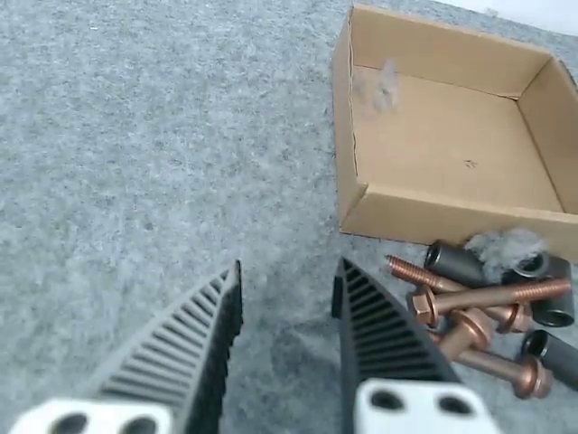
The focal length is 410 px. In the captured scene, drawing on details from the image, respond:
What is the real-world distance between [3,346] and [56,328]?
1.9 centimetres

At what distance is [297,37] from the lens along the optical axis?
308 mm

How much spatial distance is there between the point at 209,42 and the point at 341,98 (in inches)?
4.22

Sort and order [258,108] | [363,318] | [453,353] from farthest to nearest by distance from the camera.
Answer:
[258,108] → [453,353] → [363,318]

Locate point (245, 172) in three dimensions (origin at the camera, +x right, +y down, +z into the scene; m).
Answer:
(-0.024, -0.026, 0.224)

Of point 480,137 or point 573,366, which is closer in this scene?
point 573,366

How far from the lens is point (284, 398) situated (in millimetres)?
162

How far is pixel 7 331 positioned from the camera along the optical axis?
15.7cm

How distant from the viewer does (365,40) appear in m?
0.281

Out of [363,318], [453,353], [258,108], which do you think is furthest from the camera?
[258,108]

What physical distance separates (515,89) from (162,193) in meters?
0.271

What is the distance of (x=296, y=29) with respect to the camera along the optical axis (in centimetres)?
31.5

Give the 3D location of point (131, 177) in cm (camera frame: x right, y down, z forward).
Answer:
(-7.9, -2.1, 20.7)

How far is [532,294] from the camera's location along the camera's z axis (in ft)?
0.622

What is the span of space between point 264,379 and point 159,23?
24.6 cm

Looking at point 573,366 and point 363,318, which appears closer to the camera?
point 363,318

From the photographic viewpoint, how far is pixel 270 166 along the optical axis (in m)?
0.230

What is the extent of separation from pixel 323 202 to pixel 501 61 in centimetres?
18.1

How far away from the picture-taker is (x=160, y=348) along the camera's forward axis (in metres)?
0.090

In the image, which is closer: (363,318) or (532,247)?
(363,318)

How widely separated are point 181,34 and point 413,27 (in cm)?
15.7

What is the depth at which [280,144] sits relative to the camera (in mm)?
242

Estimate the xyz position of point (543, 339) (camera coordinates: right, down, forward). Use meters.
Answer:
(0.120, 0.057, 0.192)
